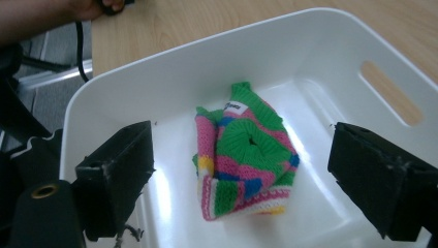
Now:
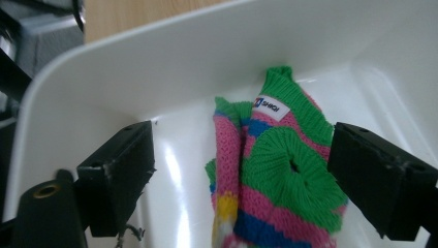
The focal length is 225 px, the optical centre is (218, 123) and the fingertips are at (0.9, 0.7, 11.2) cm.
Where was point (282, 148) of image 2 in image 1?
[243, 129]
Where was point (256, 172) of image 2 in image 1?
[225, 145]
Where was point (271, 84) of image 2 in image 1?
[235, 93]
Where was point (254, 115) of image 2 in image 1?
[224, 114]
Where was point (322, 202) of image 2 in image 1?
[272, 160]
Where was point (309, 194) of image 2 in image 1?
[263, 157]
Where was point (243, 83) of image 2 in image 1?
[216, 96]
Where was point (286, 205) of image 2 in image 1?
[247, 162]
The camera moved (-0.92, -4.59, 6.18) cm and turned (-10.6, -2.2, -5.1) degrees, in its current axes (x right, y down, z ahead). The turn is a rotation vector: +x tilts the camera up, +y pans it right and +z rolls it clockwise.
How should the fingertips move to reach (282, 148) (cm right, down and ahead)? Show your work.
In image 1: (243, 129)
Lens distortion: small
With the camera's turn undone = (243, 129) rotated by (10.6, 2.2, 5.1) degrees = (253, 90)
Shift in y = 90 − 148 = -58 px
Pixels from centre = 90 − 123 = -33 px
Depth = (focal length × move down − pixels from centre × move ahead) ÷ shift = (225 × (-4.59) − (-33) × 6.18) ÷ (-58) = (-1032.75 − (-203.94)) ÷ (-58) = -828.81 ÷ (-58) = 14.3 cm
Right of the camera = (x − centre x) × depth ÷ focal length = (282 − 218) × 14.3 ÷ 225 = 4.1 cm
Down from the camera = (y − centre y) × depth ÷ focal length = (148 − 123) × 14.3 ÷ 225 = 1.6 cm
From the fingertips = (right, down, depth) − fingertips = (4.1, 1.6, 14.3) − (0.9, 0.7, 11.2) = (3.2, 0.9, 3.1) cm
Between the fingers? no
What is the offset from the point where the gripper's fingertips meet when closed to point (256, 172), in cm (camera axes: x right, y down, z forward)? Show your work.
In image 1: (225, 145)
Lens distortion: small
With the camera's turn undone = (225, 145) rotated by (10.6, 2.2, 5.1) degrees = (234, 104)
Shift in y = 104 − 172 = -68 px
Pixels from centre = 104 − 123 = -19 px
Depth = (focal length × move down − pixels from centre × move ahead) ÷ shift = (225 × (-4.59) − (-19) × 6.18) ÷ (-68) = (-1032.75 − (-117.42)) ÷ (-68) = -915.33 ÷ (-68) = 13.5 cm
Right of the camera = (x − centre x) × depth ÷ focal length = (256 − 218) × 13.5 ÷ 225 = 2.3 cm
Down from the camera = (y − centre y) × depth ÷ focal length = (172 − 123) × 13.5 ÷ 225 = 2.9 cm
From the fingertips = (right, down, depth) − fingertips = (2.3, 2.9, 13.5) − (0.9, 0.7, 11.2) = (1.4, 2.2, 2.3) cm
Between the fingers? no
